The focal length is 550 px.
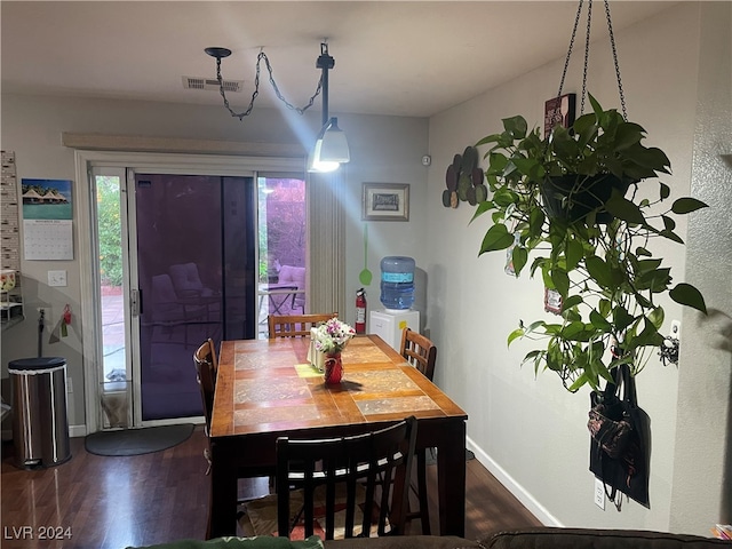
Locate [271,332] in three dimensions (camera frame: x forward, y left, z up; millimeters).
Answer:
(3520, 603, -369)

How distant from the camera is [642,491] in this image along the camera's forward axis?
7.29 ft

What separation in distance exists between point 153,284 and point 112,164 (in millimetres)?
915

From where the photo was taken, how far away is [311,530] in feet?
5.33

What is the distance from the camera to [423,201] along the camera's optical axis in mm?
4516

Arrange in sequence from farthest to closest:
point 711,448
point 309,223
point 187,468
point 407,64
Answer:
point 309,223
point 187,468
point 407,64
point 711,448

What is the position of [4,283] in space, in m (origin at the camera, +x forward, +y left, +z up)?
(3.61, 2.37, -0.06)

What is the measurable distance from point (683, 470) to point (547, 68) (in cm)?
199

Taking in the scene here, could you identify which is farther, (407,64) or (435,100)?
(435,100)

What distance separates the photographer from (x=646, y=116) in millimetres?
2199

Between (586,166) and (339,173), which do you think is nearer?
(586,166)

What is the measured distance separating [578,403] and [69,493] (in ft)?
9.32

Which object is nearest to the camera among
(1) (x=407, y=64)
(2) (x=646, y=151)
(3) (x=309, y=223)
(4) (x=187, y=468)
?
(2) (x=646, y=151)

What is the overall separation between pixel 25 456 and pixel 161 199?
1.92m

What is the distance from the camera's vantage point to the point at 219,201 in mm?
4207

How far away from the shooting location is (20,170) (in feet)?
12.2

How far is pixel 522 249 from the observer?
1330 mm

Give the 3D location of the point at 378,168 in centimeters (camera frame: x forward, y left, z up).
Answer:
(439, -10, 84)

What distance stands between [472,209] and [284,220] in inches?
59.7

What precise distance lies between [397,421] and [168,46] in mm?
2018

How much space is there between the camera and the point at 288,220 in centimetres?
434

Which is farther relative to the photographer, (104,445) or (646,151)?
(104,445)

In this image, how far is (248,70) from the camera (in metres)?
3.04
